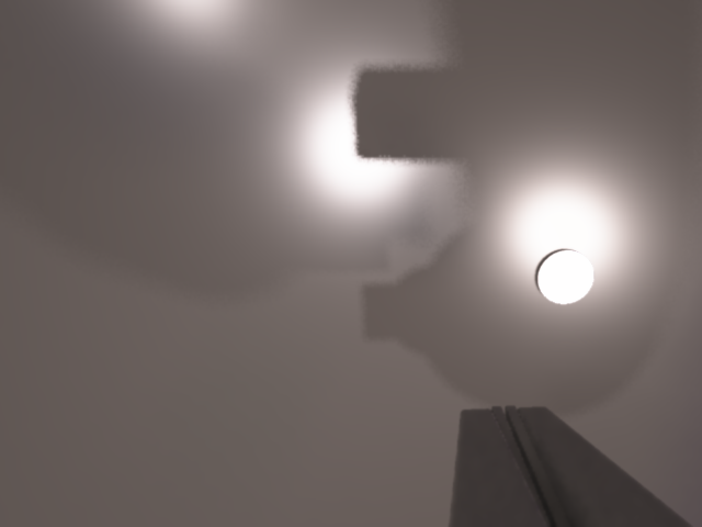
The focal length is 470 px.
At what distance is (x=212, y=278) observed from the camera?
178mm

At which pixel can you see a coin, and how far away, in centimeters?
(565, 276), 16.2 centimeters

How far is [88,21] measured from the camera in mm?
160

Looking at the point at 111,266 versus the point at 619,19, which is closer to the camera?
the point at 619,19

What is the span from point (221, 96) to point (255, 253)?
5.4cm

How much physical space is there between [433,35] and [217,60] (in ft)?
0.231

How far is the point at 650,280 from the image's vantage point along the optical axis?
16.2 centimetres

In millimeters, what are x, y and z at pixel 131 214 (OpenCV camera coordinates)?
(-77, -17, 175)

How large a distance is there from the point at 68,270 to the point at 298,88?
0.352 ft

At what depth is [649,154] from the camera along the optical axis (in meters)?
0.151

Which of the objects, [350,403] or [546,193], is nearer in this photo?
[546,193]

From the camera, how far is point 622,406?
17.5 centimetres

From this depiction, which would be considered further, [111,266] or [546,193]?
[111,266]

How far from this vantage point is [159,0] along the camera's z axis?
0.511ft

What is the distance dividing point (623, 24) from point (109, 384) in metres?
0.223

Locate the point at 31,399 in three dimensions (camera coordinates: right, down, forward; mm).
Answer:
(-125, 53, 198)

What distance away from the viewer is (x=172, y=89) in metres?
0.162

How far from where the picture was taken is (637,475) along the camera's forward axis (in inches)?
7.16
